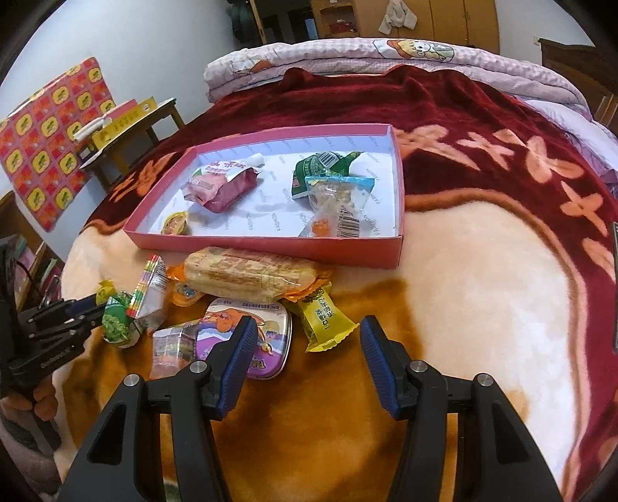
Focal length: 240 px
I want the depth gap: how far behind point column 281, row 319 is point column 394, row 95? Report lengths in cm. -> 28.5
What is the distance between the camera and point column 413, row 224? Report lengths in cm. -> 17.7
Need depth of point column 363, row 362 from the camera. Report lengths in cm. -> 12.4
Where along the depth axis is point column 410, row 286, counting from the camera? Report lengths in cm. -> 14.7
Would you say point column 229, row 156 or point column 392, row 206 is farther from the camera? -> point column 229, row 156
